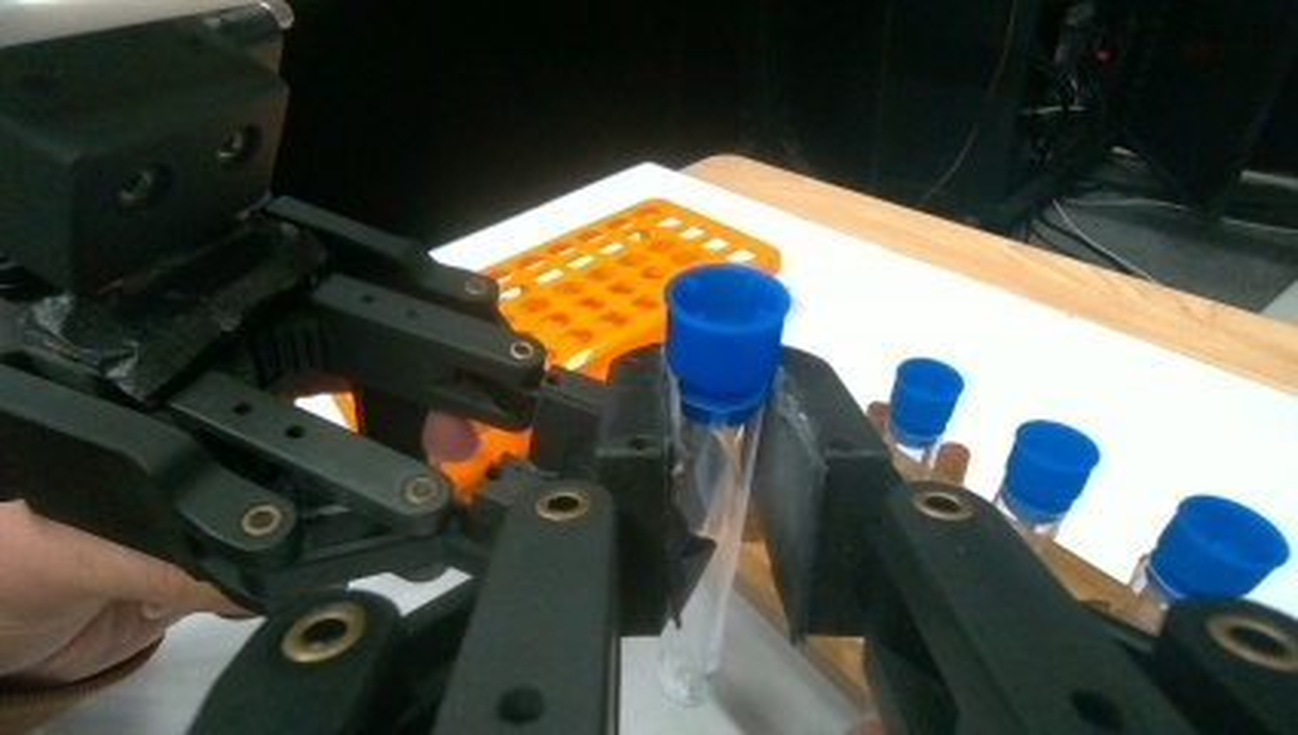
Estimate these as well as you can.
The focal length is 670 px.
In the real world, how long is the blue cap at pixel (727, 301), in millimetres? 19 mm, roughly.
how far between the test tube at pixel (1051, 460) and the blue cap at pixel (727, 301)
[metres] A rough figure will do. About 0.10 m.
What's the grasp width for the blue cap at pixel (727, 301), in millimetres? 13 mm
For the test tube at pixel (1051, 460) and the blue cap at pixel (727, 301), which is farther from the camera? The test tube, it's more distant.
